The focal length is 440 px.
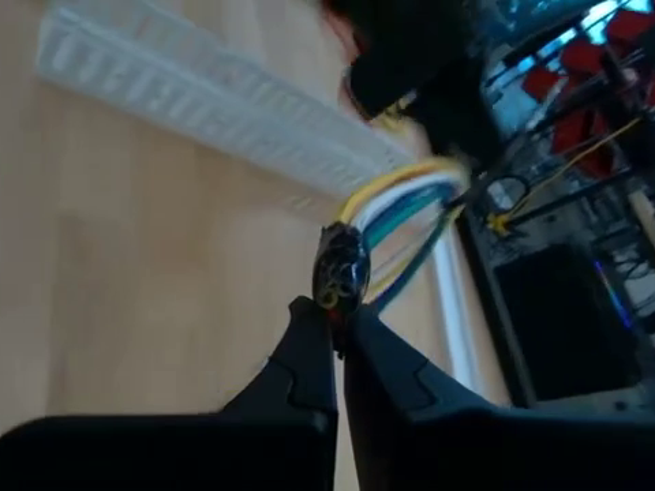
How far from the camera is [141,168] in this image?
10.51 inches

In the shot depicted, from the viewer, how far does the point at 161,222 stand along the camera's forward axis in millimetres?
263

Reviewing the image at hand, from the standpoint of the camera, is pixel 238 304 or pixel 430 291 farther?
pixel 430 291

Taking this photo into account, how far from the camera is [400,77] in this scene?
0.207 metres

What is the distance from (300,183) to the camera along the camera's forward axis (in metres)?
0.380

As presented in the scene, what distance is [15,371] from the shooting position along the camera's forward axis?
179 millimetres

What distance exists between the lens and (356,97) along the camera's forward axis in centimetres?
21.4

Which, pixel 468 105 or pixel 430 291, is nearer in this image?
pixel 468 105

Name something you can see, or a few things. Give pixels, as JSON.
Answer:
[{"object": "cables", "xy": [401, 205]}]

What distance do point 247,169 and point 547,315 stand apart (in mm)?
1905

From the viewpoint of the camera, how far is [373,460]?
73mm

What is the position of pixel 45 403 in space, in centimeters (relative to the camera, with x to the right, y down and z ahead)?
(-12.3, 6.9, 18.3)

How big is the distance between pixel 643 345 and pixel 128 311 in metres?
2.404

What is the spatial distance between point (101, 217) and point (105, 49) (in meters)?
0.091

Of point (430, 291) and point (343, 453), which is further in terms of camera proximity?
point (430, 291)

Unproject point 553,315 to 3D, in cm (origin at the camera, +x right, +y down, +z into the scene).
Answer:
(92.8, 29.1, 192.0)

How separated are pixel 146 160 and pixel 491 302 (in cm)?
43.6

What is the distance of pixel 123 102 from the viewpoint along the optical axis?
26.8cm
